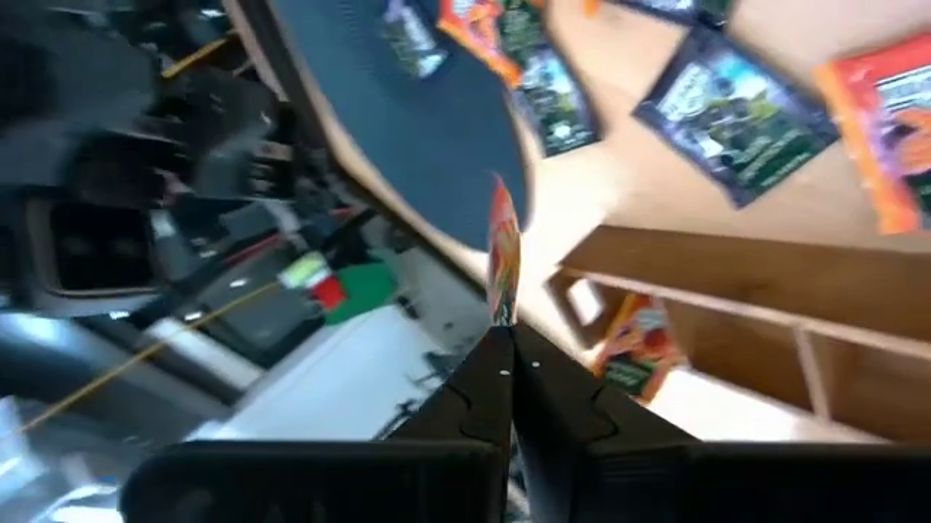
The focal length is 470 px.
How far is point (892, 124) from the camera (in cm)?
16.5
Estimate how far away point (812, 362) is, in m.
0.216
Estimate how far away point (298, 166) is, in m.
0.276
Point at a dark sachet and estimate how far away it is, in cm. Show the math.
Position in the image: (725, 109)
Opposite edges: (672, 61), (796, 169)
Apparent size = sqrt((796 - 672)^2 + (169 - 61)^2) = 164 px
Actual size: about 7.3 cm
Distance from the camera = focal length * actual size / apparent size = 470 * 7.3 / 164 = 20.9 cm
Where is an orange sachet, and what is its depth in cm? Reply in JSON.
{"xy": [874, 84], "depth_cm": 16.2}
